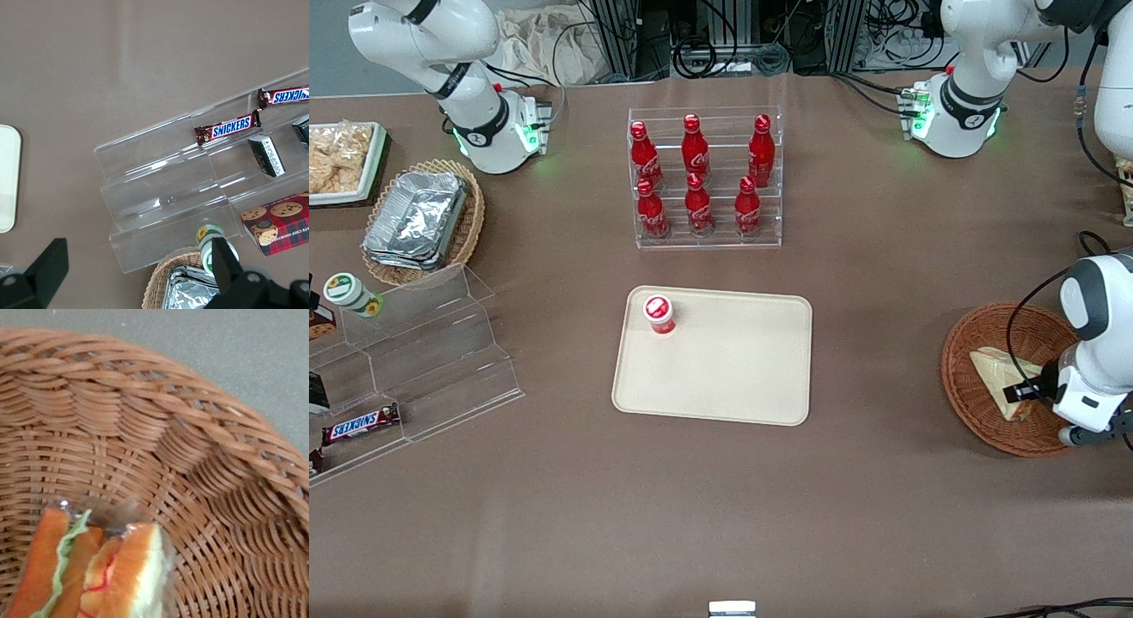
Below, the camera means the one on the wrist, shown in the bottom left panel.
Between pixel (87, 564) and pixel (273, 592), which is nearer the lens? pixel (87, 564)
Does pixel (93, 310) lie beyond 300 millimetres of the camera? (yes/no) no
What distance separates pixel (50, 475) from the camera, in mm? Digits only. 202
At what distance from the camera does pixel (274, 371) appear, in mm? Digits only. 221
